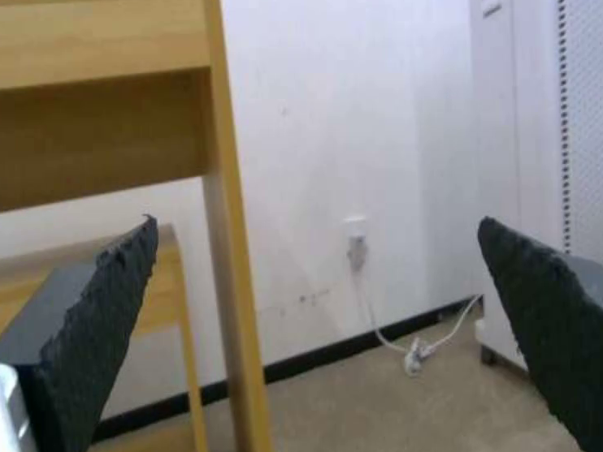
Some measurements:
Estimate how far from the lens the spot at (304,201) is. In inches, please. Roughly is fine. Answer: 54 in
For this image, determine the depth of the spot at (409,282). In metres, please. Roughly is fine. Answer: 1.54 m
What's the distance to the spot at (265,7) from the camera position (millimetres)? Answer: 1297 mm
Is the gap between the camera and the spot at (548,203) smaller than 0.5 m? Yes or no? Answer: no
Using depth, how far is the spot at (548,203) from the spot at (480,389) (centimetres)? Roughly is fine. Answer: 44 cm
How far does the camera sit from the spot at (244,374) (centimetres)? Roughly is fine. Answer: 63 cm
